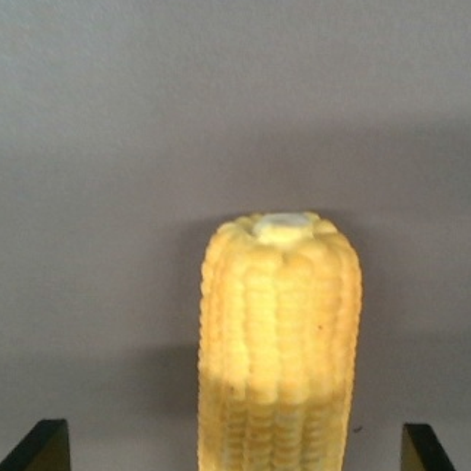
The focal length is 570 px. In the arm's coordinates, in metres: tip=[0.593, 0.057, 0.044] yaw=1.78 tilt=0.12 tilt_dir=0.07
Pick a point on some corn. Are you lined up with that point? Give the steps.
Corn: at (277, 391)
Going straight down, the gripper lands at: (241, 428)
Gap right in the picture ≈ 0.011 m
Gap up in the picture ≈ 0.013 m
Picture right, in the arm's axes = (cos(yaw), sin(yaw)) = (cos(1.78), sin(1.78)) = (-0.208, 0.978)
Picture up, in the arm's axes = (-sin(yaw), cos(yaw)) = (-0.978, -0.208)
Move = gap right * picture right + gap up * picture up = 0.011 * (-0.208, 0.978) + 0.013 * (-0.978, -0.208) = (-0.015, 0.008) m
Target = tip + move = (0.593, 0.057) + (-0.015, 0.008) = (0.578, 0.065) m
Distance to move = sqrt((-0.015)^2 + 0.008^2) = 0.017 m
Lined up (within 0.02 m)? 0.017 < 0.02, so yes
